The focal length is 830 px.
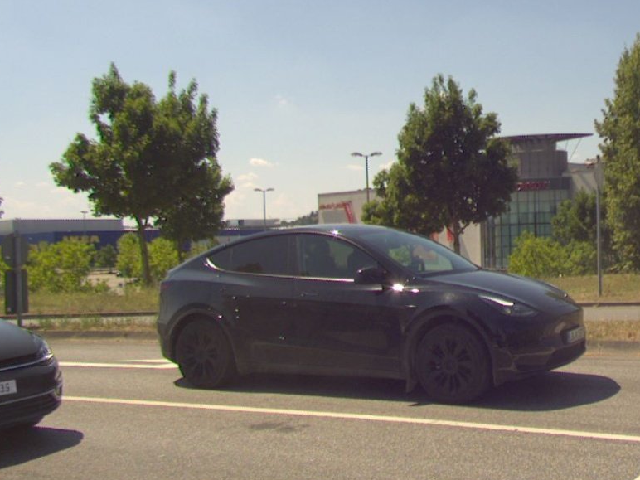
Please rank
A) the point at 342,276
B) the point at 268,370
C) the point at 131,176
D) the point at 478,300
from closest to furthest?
the point at 478,300 < the point at 268,370 < the point at 342,276 < the point at 131,176

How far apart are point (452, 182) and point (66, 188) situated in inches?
551

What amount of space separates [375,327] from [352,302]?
359 mm

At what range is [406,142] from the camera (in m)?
33.2

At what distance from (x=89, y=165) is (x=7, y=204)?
12901 millimetres

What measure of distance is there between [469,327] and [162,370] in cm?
350

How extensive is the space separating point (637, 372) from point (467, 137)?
25800mm

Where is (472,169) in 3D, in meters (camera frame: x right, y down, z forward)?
(5.93, -2.68, 32.01)

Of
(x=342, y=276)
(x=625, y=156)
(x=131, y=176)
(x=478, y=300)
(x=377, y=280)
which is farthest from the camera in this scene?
(x=131, y=176)

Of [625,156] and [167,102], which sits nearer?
[625,156]

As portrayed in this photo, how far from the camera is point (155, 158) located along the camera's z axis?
31495 mm

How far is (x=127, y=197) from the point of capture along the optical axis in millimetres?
35323

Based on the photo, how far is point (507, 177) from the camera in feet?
108

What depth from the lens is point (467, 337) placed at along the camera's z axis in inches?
282

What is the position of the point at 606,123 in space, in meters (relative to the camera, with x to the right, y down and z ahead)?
(10.49, -4.21, 29.21)

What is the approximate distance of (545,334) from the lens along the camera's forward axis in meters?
7.40

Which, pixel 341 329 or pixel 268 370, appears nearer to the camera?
pixel 341 329

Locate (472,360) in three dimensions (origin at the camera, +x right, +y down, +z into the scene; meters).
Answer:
(1.27, 0.98, 6.82)

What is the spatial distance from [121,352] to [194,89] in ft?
73.4

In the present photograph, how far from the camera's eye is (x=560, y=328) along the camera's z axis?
7630 mm

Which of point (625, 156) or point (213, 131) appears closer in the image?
point (625, 156)

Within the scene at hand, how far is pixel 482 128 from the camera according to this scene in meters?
32.3

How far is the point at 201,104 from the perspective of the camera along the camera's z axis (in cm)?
3365
